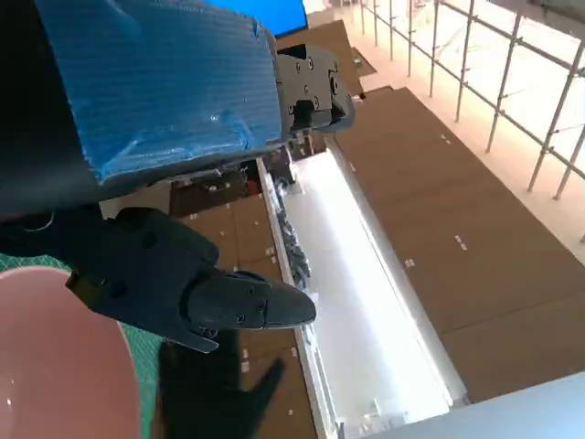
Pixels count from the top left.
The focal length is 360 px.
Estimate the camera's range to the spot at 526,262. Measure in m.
The depth is 1.869 metres.
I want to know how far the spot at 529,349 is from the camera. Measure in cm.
Maybe 158.9 centimetres.
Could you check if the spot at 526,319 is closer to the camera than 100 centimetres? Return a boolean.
false
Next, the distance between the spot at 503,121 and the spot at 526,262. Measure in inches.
Around 66.1 inches, point to point.
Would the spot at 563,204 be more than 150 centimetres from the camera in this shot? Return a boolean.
true
